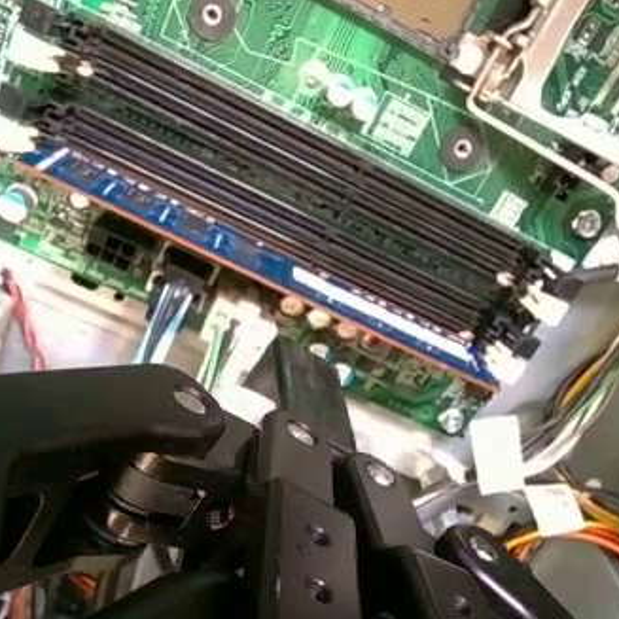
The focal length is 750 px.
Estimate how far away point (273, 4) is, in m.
0.188
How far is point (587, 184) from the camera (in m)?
0.209
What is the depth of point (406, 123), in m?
0.202
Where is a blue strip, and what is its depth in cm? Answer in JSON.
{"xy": [284, 281], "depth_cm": 19.1}
